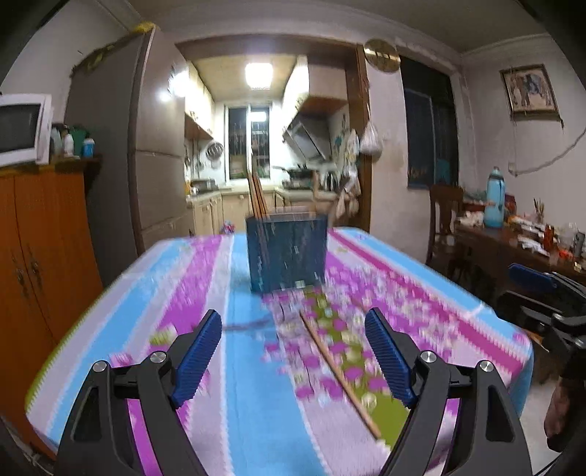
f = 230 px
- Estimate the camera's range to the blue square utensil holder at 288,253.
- around 38.3 cm
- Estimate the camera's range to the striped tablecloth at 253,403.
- around 18.8 cm
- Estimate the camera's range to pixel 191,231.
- around 176.0 cm
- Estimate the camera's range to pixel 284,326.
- around 31.5 cm
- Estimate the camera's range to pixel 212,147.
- around 319.9 cm
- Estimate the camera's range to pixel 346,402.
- around 18.6 cm
